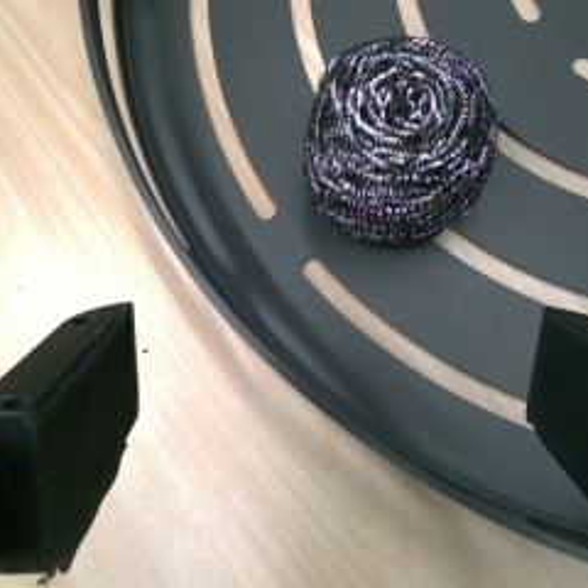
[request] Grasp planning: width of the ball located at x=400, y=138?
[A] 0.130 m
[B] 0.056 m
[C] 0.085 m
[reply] B
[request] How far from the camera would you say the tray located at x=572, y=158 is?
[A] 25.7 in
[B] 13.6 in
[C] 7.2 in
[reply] C
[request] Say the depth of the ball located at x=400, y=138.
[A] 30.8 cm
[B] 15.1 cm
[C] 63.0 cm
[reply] B
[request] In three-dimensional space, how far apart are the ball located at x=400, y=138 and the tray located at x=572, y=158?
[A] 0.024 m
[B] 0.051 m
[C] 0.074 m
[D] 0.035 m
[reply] C
